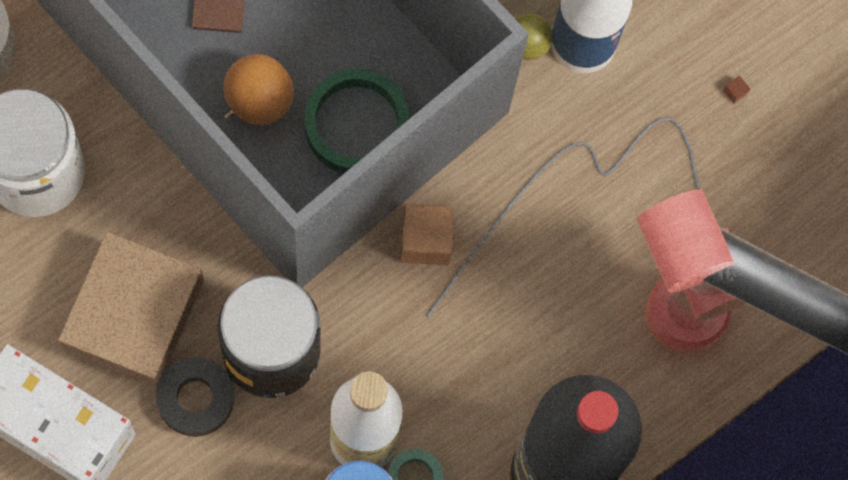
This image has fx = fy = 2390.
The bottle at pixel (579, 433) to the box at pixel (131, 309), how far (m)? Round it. Around 0.5 m
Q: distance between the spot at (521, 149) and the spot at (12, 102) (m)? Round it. Around 0.5 m
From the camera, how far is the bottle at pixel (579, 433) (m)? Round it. Around 1.9 m
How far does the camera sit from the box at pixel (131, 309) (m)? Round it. Around 2.1 m
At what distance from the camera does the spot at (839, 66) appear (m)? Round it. Around 2.3 m
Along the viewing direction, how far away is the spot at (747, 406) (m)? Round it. Around 2.2 m
